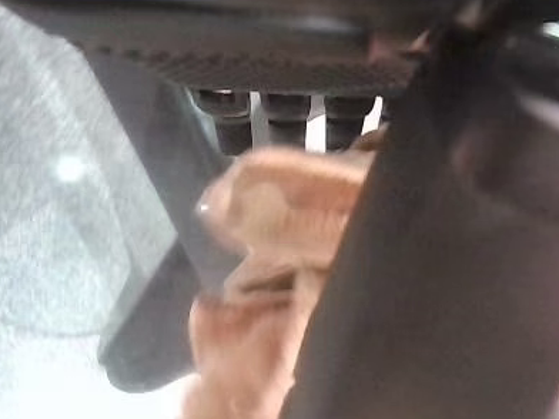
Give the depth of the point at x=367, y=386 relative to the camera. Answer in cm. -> ~7.3 cm.
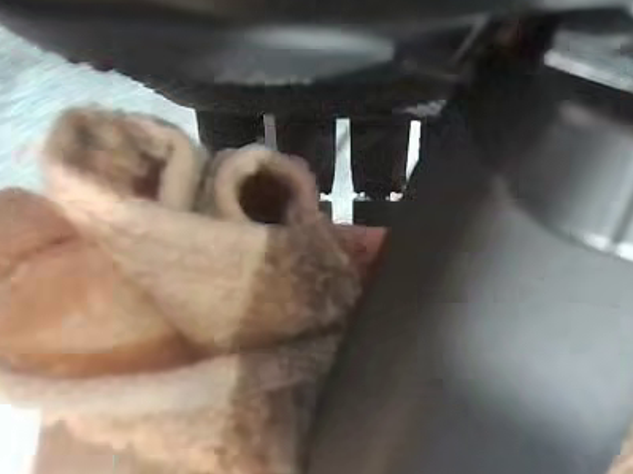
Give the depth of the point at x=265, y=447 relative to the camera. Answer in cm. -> ~8.3 cm.
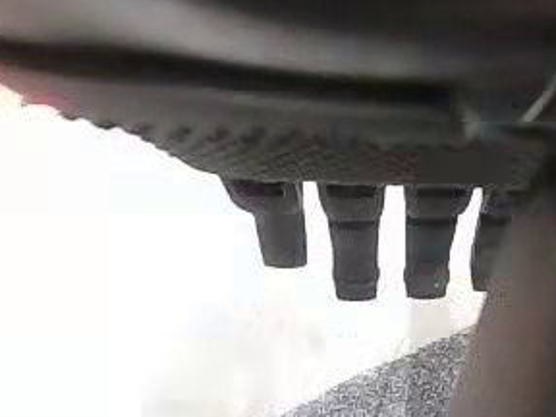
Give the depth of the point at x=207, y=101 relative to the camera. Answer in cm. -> ~7.1 cm.
